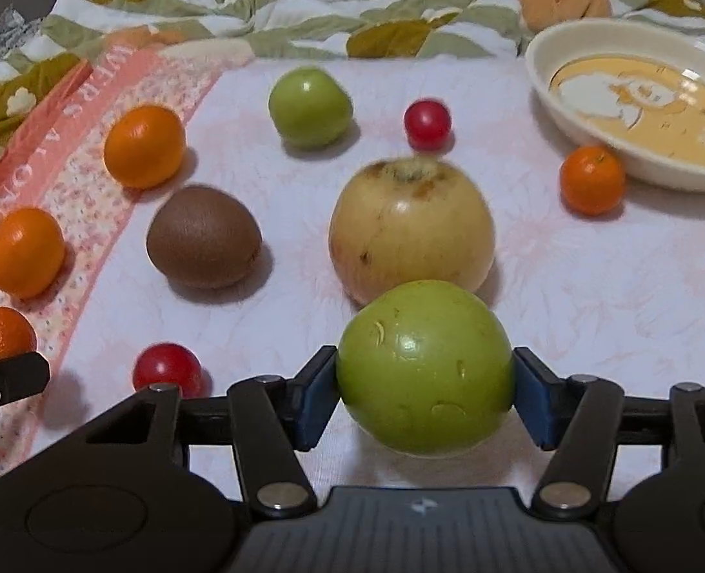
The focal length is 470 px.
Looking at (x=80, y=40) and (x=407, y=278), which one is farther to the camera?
(x=80, y=40)

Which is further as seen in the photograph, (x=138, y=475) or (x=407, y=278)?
(x=407, y=278)

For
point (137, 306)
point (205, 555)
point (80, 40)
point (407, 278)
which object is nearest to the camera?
point (205, 555)

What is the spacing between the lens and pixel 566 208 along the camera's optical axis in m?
0.244

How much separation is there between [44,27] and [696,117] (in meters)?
1.297

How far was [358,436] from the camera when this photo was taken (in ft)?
0.625

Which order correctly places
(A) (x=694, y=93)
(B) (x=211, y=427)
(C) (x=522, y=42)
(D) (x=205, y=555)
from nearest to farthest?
(D) (x=205, y=555), (B) (x=211, y=427), (A) (x=694, y=93), (C) (x=522, y=42)

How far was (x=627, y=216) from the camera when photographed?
23.3cm

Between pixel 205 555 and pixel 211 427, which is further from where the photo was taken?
pixel 211 427

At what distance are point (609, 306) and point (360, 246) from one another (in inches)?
4.76

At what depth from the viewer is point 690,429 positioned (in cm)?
6.5

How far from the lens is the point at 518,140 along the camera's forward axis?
11.06 inches

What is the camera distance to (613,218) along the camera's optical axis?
0.769ft

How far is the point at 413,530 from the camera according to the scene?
0.177 feet

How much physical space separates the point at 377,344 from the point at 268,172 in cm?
20.4

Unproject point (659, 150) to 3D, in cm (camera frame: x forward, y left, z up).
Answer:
(25.2, -19.3, 8.5)

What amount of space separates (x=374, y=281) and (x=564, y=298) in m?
0.093

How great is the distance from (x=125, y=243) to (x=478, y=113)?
24.7cm

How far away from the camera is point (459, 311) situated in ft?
0.398

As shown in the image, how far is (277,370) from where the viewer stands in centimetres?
21.4

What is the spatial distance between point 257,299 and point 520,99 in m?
0.226

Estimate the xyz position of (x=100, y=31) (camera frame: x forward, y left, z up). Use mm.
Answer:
(894, 610, 563)

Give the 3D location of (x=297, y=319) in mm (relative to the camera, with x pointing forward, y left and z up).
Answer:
(229, 26, -16)
